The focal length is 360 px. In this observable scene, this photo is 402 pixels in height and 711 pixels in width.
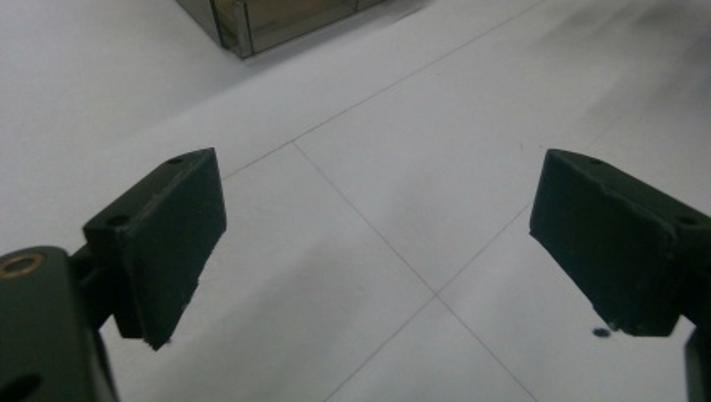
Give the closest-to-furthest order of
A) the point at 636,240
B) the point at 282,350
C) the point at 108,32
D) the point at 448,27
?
1. the point at 636,240
2. the point at 282,350
3. the point at 108,32
4. the point at 448,27

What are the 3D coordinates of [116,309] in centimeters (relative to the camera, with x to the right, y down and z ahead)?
(-4.2, 1.9, 6.4)

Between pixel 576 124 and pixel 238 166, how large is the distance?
0.577ft

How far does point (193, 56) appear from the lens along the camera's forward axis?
0.190 m

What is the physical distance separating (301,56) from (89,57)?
4.16 inches

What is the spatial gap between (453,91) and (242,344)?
16.1 centimetres

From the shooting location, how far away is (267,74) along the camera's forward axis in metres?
0.188

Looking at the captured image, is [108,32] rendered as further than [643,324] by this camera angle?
Yes

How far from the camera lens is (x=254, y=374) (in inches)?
4.60

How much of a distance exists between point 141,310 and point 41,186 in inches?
4.65

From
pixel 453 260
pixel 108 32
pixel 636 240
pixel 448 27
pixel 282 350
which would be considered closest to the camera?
pixel 636 240

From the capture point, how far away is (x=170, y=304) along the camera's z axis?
0.070 metres

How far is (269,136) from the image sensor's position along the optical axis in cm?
16.8

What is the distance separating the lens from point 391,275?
0.140 m

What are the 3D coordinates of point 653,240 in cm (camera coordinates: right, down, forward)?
(5.2, 0.7, 6.2)

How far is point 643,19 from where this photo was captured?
25.7cm

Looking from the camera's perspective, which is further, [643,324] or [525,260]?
[525,260]

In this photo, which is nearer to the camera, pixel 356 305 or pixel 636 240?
pixel 636 240

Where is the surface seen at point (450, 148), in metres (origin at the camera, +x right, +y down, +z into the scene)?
(0.047, -0.025, 0.176)

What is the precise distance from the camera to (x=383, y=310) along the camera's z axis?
132 mm

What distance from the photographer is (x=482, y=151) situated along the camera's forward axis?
0.178 m

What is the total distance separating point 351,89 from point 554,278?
0.129m
